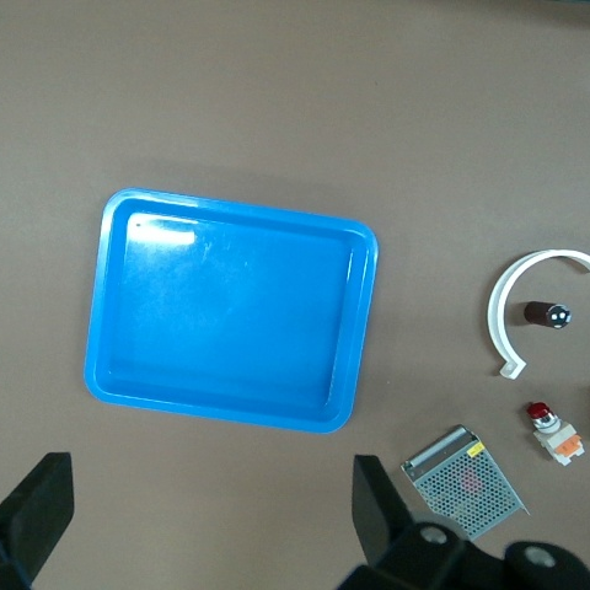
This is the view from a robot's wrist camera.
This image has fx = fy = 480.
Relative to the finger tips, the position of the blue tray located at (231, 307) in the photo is higher.
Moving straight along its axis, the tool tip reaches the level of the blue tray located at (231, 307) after 44.6 centimetres.
